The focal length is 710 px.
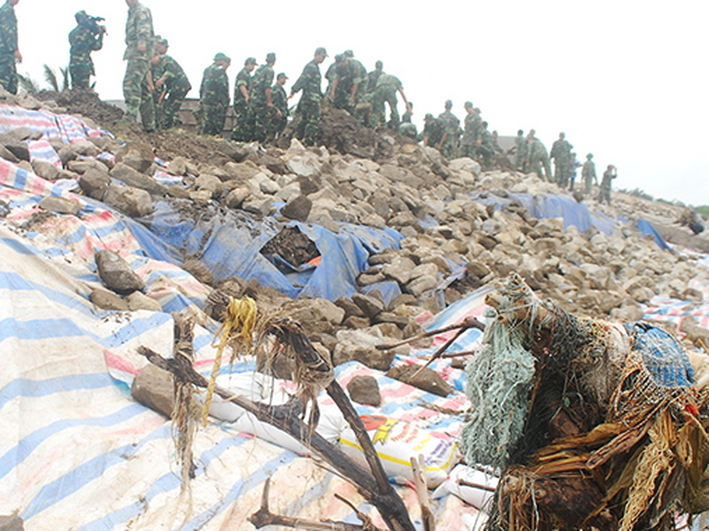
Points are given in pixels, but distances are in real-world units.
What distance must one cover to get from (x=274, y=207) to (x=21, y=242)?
9.97 ft

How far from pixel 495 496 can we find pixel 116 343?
290 cm

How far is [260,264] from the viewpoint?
20.0 feet

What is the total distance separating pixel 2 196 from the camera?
215 inches

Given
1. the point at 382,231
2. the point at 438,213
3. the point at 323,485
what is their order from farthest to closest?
the point at 438,213, the point at 382,231, the point at 323,485

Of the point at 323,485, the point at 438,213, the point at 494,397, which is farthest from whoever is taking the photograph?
the point at 438,213

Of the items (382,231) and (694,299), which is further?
(694,299)

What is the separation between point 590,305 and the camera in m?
8.40

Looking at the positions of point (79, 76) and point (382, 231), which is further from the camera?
point (79, 76)

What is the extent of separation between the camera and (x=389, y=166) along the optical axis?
1232 centimetres

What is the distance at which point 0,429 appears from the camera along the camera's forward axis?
3.06m

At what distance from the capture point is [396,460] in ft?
11.0

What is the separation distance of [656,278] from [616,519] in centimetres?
1166

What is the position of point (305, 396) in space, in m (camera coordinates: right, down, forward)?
(-0.13, 0.34, 1.83)

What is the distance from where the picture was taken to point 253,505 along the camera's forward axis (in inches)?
121

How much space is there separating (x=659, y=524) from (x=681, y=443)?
0.71ft

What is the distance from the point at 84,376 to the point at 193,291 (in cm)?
162

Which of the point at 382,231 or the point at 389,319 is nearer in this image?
the point at 389,319

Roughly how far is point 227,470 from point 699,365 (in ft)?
7.45

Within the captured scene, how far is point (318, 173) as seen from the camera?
374 inches

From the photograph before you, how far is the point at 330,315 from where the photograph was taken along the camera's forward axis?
5.54m

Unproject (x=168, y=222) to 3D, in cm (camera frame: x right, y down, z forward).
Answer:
(-166, -38, 618)

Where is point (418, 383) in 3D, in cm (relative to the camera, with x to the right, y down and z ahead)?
(38, 72, 440)
